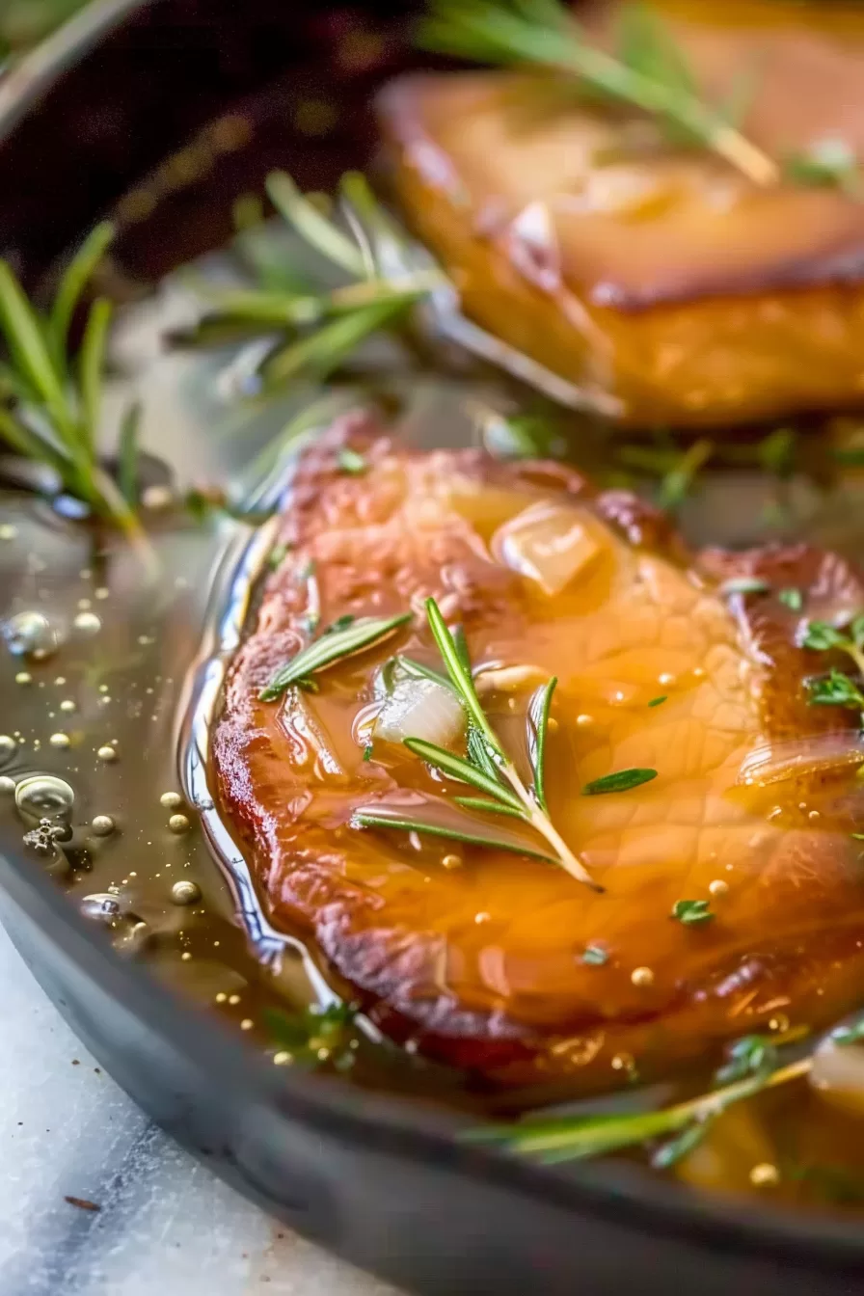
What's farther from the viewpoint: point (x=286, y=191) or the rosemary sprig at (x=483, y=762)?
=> point (x=286, y=191)
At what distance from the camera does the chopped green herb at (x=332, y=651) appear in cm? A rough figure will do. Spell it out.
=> twenty-three centimetres
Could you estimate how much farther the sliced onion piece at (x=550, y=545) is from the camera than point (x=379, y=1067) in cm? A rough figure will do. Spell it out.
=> four centimetres
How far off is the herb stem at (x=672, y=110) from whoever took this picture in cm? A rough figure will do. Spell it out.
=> twenty-nine centimetres
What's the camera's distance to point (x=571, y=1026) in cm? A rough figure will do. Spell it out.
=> twenty-one centimetres
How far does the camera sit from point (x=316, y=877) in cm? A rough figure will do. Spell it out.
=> twenty-two centimetres
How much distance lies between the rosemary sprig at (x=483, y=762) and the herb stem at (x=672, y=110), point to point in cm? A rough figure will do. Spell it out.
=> twelve centimetres
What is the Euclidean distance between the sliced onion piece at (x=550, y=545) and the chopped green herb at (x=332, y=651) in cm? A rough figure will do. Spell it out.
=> three centimetres
